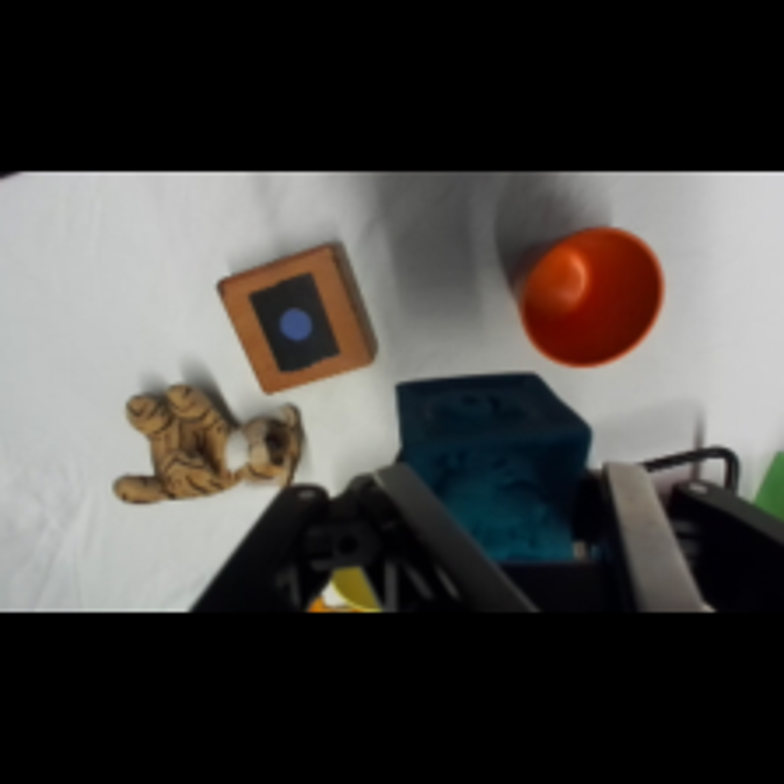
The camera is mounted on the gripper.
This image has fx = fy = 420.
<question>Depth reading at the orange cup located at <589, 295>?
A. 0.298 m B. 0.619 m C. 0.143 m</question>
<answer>A.</answer>
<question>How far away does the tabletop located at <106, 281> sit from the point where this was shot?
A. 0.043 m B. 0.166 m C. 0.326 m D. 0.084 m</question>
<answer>C.</answer>
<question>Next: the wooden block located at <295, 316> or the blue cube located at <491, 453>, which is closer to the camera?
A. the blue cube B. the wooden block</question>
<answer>A.</answer>
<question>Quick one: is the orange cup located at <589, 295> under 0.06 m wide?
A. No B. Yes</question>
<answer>A.</answer>
